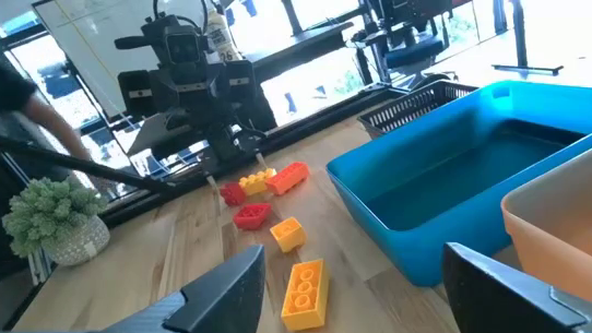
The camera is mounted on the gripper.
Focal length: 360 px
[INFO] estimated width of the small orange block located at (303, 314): 3.6 cm
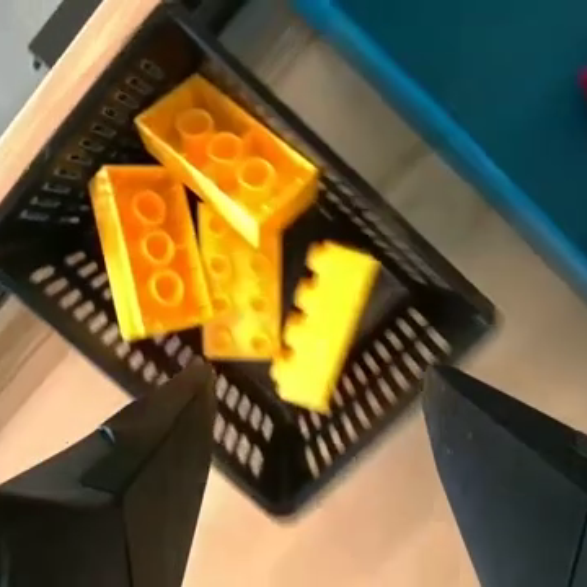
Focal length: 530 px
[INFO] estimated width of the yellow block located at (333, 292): 2.6 cm
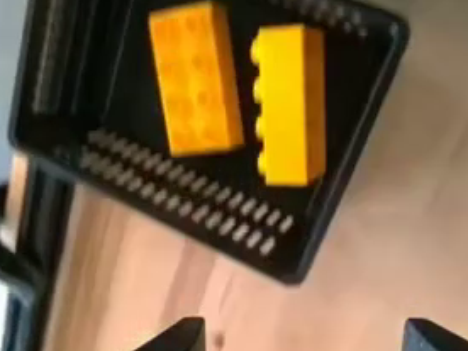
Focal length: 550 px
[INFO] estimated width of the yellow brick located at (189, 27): 3.4 cm
